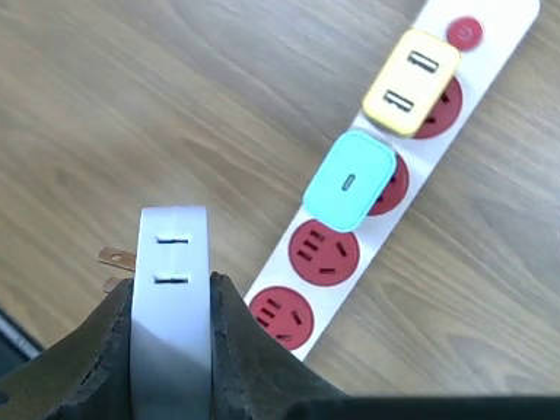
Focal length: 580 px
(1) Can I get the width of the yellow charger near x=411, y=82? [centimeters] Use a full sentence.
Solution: Side to side, the width of the yellow charger near x=411, y=82 is about 2.7 centimeters.
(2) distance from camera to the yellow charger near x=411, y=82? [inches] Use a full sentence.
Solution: The distance from the camera to the yellow charger near x=411, y=82 is 9.2 inches.
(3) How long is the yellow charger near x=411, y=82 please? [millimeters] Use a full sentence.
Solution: In the real world, the longest dimension of the yellow charger near x=411, y=82 is about 43 millimeters.
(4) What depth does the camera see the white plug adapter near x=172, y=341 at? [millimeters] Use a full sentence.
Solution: The distance from the camera to the white plug adapter near x=172, y=341 is 118 millimeters.
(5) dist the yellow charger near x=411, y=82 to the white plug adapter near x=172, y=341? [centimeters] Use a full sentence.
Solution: Measured in 3D, the distance from the yellow charger near x=411, y=82 to the white plug adapter near x=172, y=341 is 16.8 centimeters.
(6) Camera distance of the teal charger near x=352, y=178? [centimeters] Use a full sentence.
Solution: The depth of the teal charger near x=352, y=178 is 24.6 centimeters.
